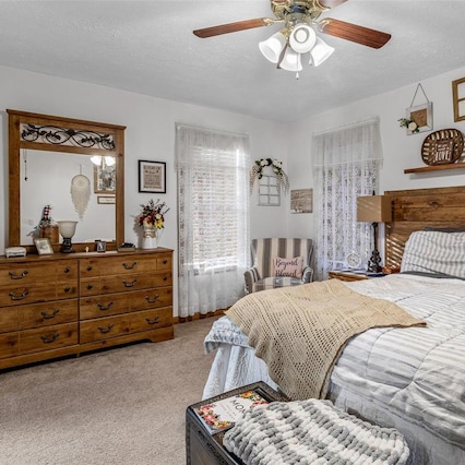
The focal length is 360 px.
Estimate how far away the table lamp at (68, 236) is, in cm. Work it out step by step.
Edges: (67, 220), (67, 253)
Physical size ≈ 30.5 cm
Apparent size = 253 − 220 = 33 px
Distance = focal length × physical size ÷ apparent size = 360 × 30.5 ÷ 33 = 332.7 cm
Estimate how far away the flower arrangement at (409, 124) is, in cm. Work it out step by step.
Edges: (398, 119), (419, 131)
Physical size ≈ 23.6 cm
Apparent size = √((419 − 398)² + (131 − 119)²) = 24 px
Distance = focal length × physical size ÷ apparent size = 360 × 23.6 ÷ 24 = 354.0 cm
